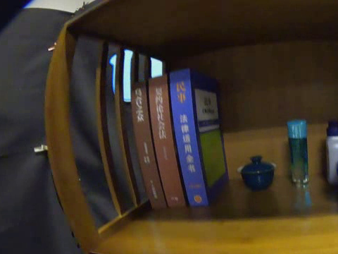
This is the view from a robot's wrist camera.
> Guess how far the small blue lidded cup at pixel [258, 173] is from the lens. A rough figure will do. Don't use digits.
Thirty-seven centimetres
> Which of these two is further from the camera: the teal bottle at pixel [297, 150], the spot at pixel [235, 106]?
The spot at pixel [235, 106]
> is the camera less than 52 centimetres away from the small white bottle at pixel [334, 150]
Reply YES or NO.
YES
> Between the spot at pixel [153, 252] and the spot at pixel [261, 89], which is at greater depth?
The spot at pixel [261, 89]
> For this image, determine the depth of the spot at pixel [239, 198]. A rough figure will do. Don't use digits.
Thirty-seven centimetres
> The spot at pixel [184, 59] vs the spot at pixel [181, 185], which is nearer the lens?
The spot at pixel [181, 185]
